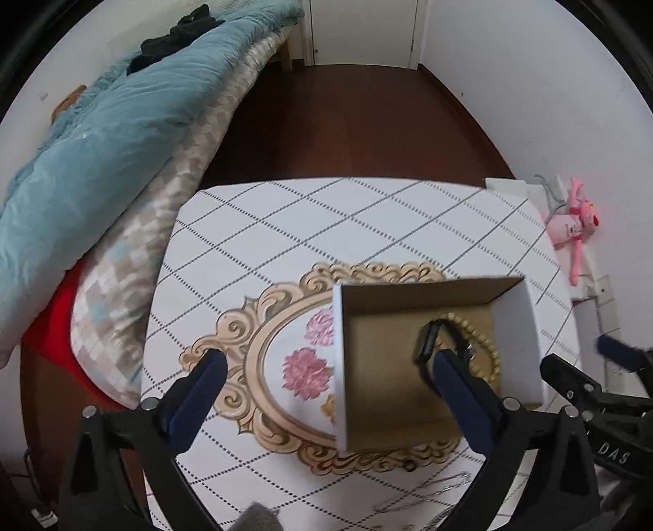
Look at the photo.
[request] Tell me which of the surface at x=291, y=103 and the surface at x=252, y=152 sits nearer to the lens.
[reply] surface at x=252, y=152
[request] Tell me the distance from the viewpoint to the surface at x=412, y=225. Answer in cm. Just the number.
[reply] 28.2
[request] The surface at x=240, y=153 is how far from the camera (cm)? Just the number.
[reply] 98.9
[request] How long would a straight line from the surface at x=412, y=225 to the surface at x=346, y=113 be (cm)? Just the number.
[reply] 114.7
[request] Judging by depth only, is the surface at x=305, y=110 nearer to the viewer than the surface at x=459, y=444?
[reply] No.
